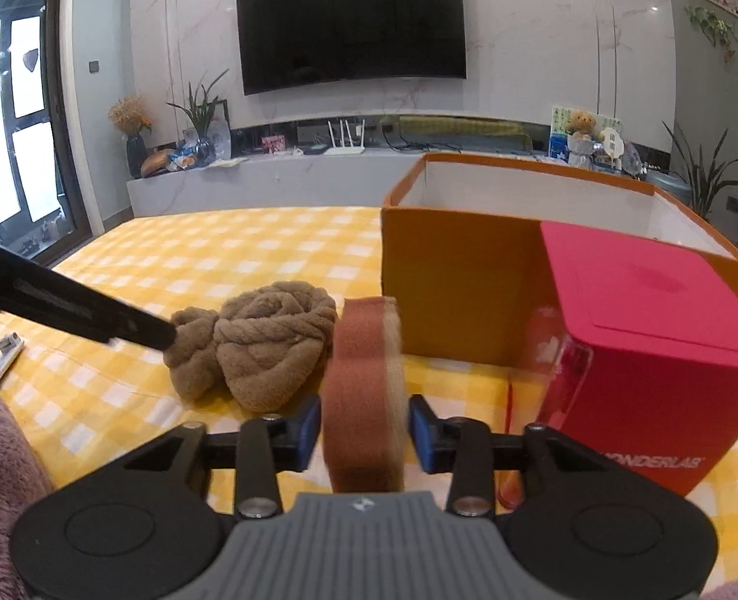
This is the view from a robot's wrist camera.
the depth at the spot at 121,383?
26 cm

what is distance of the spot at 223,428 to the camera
22 cm

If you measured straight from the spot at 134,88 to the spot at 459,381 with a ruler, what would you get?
304 cm

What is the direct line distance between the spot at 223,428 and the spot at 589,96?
202 cm

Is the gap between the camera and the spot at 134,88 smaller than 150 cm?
No

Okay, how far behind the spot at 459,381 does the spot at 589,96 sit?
113 cm

